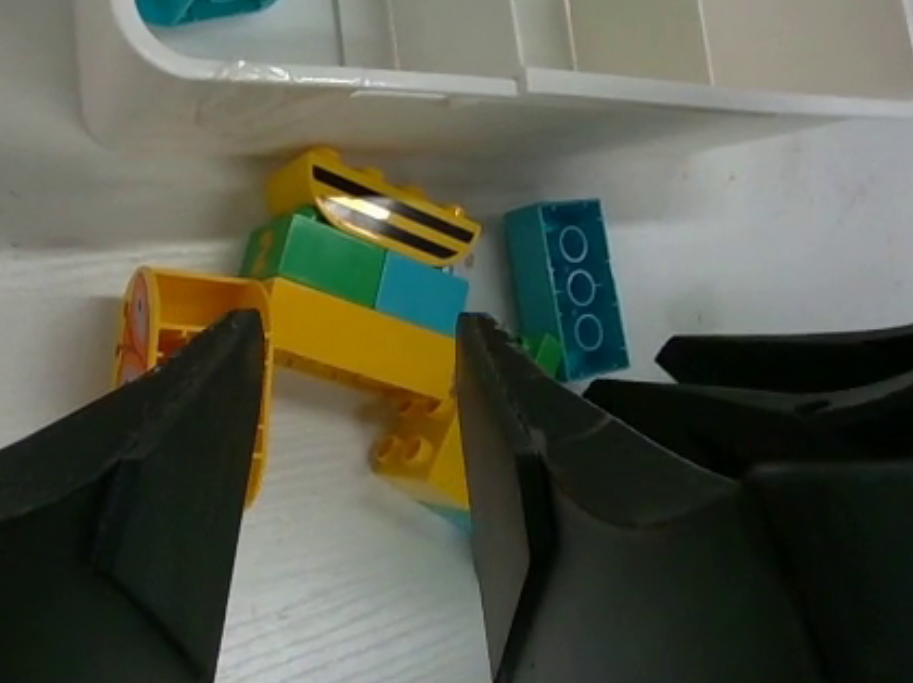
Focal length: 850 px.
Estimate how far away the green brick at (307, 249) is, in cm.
25.2
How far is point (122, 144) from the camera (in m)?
0.239
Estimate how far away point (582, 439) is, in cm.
9.0
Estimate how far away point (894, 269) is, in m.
0.457
